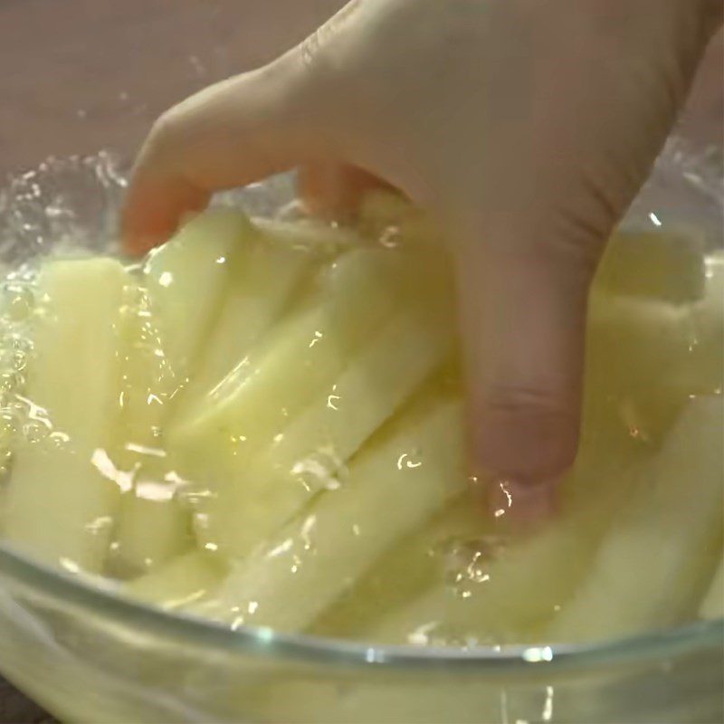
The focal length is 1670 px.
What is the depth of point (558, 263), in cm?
31.5
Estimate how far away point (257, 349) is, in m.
0.33
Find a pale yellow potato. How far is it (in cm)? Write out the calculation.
Position in the image: (348, 526)
Endpoints: (232, 623), (460, 428)
Size in pixels = sqrt((460 - 232)^2 + (623 - 428)^2) = 300 px
True size ≈ 5.6 cm
Depth = focal length * true size / size in pixels = 1670 * 5.6 / 300 = 31.2 cm
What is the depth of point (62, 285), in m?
0.34
